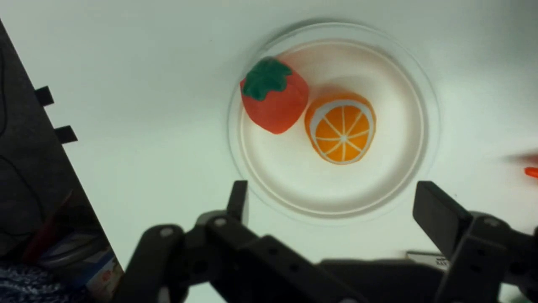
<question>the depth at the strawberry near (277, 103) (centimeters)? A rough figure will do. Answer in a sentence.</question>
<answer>The strawberry near (277, 103) appears at a camera distance of 23 cm.</answer>
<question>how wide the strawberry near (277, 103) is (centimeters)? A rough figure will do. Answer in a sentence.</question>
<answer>A grasp on the strawberry near (277, 103) requires a jaw opening of about 5 cm.</answer>
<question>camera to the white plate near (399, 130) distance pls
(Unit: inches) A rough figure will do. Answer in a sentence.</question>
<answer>Measured from the camera, the white plate near (399, 130) is 10 in away.</answer>
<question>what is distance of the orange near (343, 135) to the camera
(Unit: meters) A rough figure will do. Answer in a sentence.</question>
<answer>The range from the camera to the orange near (343, 135) is 0.23 m.</answer>
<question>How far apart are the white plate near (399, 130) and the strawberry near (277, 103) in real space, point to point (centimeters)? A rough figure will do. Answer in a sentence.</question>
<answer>The distance from the white plate near (399, 130) to the strawberry near (277, 103) is 11 cm.</answer>
